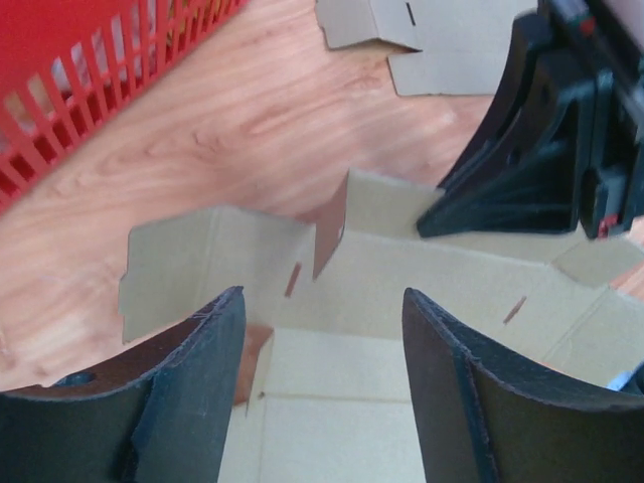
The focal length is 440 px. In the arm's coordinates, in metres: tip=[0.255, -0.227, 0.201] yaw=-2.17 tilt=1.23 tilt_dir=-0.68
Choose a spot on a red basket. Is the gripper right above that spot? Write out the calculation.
Red basket: pixel (6, 98)
Spot straight below the gripper: (264, 347)
Error right in the picture ~ -0.150 m
Error up in the picture ~ 0.108 m
Picture right, in the arm's axes = (cos(yaw), sin(yaw)) = (cos(-2.17), sin(-2.17)) = (-0.564, -0.826)
Picture up, in the arm's axes = (-sin(yaw), cos(yaw)) = (0.826, -0.564)
Move = error right * picture right + error up * picture up = -0.150 * (-0.564, -0.826) + 0.108 * (0.826, -0.564) = (0.174, 0.063) m
New position = tip + move = (0.255, -0.227) + (0.174, 0.063) = (0.429, -0.164) m
Length of the move = sqrt(0.174**2 + 0.063**2) = 0.185 m
Lined up (within 0.02 m)? 0.185 >= 0.02, so no
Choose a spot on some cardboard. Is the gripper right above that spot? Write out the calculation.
Cardboard: pixel (323, 428)
Spot straight below the gripper: (264, 347)
Error right in the picture ~ 0.048 m
Error up in the picture ~ -0.057 m
Picture right, in the arm's axes = (cos(yaw), sin(yaw)) = (cos(-2.17), sin(-2.17)) = (-0.564, -0.826)
Picture up, in the arm's axes = (-sin(yaw), cos(yaw)) = (0.826, -0.564)
Move = error right * picture right + error up * picture up = 0.048 * (-0.564, -0.826) + (-0.057) * (0.826, -0.564) = (-0.074, -0.007) m
New position = tip + move = (0.255, -0.227) + (-0.074, -0.007) = (0.181, -0.234) m
Length of the move = sqrt((-0.074)**2 + (-0.007)**2) = 0.074 m
Lined up (within 0.02 m)? 0.074 >= 0.02, so no
